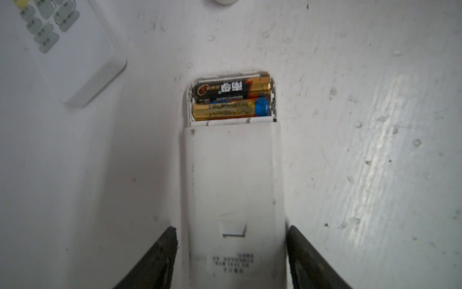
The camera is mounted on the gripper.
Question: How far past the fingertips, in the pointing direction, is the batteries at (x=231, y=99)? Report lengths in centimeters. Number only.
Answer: 2.8

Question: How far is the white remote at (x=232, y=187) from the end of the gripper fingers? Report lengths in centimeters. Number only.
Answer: 2.8

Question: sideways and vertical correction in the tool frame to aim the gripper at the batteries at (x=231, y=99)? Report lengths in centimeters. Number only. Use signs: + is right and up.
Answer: [0.2, 6.7]

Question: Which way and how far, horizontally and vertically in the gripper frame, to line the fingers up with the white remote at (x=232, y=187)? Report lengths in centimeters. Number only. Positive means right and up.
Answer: [0.2, 2.7]

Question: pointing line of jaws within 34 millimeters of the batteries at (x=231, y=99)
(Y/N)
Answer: N.

